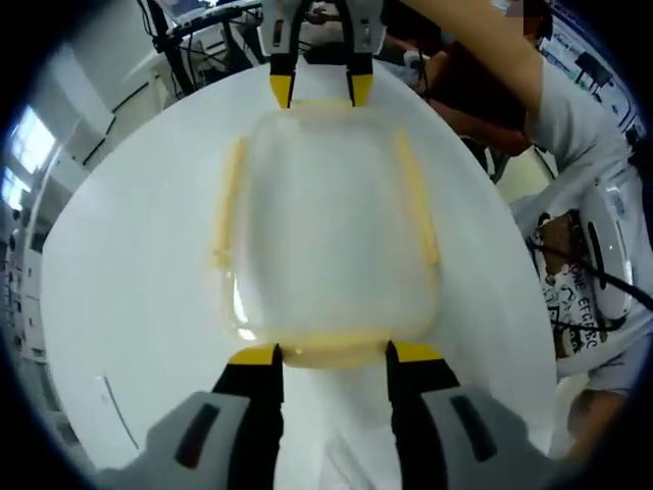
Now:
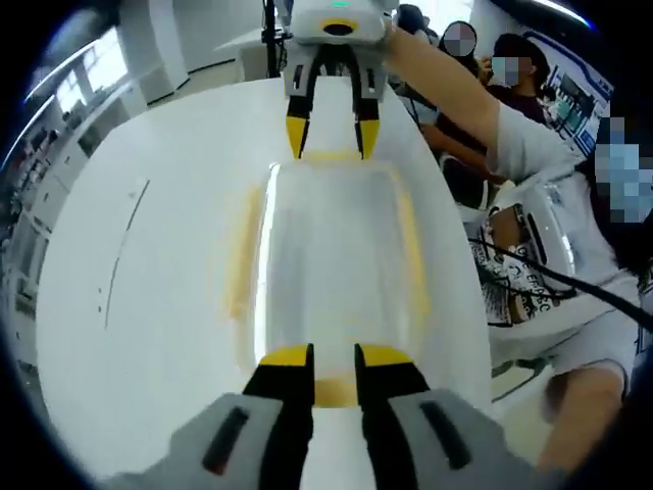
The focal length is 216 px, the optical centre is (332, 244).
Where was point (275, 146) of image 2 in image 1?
[222, 286]
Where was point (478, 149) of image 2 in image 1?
[490, 115]
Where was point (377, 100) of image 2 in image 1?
moved
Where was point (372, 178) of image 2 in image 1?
[449, 309]
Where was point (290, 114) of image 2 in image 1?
moved
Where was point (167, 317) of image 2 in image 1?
out of view
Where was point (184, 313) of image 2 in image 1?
out of view
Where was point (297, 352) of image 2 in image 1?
on the gripper
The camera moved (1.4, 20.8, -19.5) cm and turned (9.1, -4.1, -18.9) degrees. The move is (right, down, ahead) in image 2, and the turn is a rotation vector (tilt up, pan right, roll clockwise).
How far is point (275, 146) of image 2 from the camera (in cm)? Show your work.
Same point in image 1: (222, 286)
Lens distortion: too large to triangulate
Depth ≈ 35.2 cm
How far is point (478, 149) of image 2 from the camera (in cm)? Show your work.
Same point in image 1: (490, 115)
Lens distortion: too large to triangulate
Depth ≈ 56.9 cm
